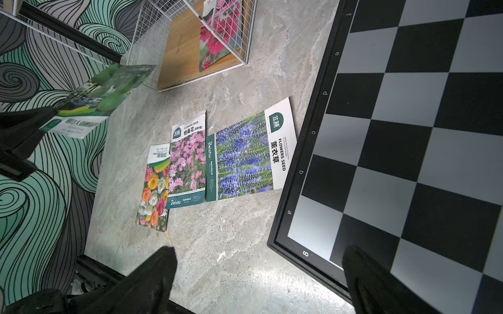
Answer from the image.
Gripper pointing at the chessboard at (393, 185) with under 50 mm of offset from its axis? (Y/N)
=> N
